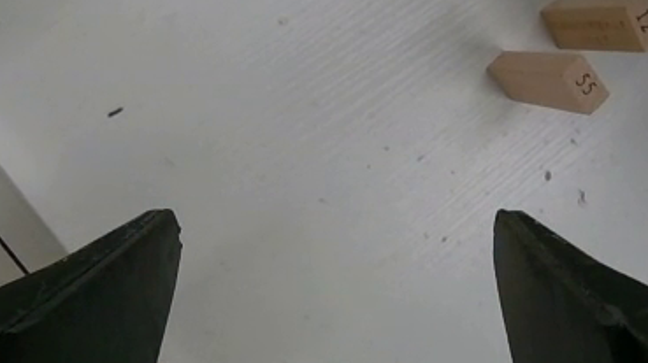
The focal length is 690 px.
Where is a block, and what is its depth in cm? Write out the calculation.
Position in the image: (554, 79)
Opposite edges: (548, 53), (548, 106)
Apparent size = 106 − 53 = 53 px
Real size ≈ 2.6 cm
Distance = focal length × real size / apparent size = 690 × 2.6 / 53 = 33.8 cm
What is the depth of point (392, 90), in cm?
36.0
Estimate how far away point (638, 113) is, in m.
0.401
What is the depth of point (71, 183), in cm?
32.6
